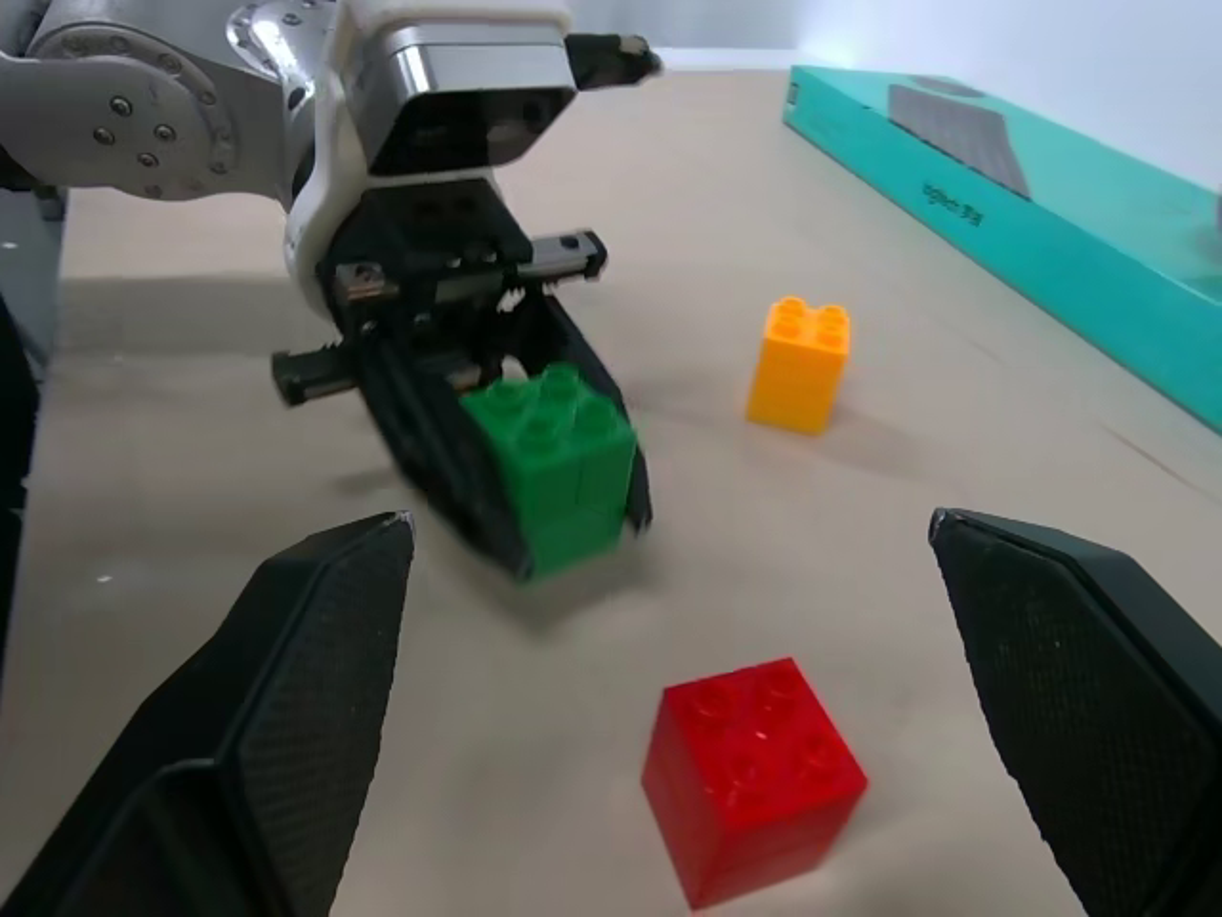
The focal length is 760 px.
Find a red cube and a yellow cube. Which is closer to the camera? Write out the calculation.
Red cube: at (753, 782), depth ≈ 13.8 cm
Yellow cube: at (808, 342), depth ≈ 26.6 cm
Depths: 13.8 < 26.6
Closer to the camera: red cube
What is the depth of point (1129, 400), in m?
0.33
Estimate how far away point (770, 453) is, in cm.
26.9
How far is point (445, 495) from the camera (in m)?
0.18
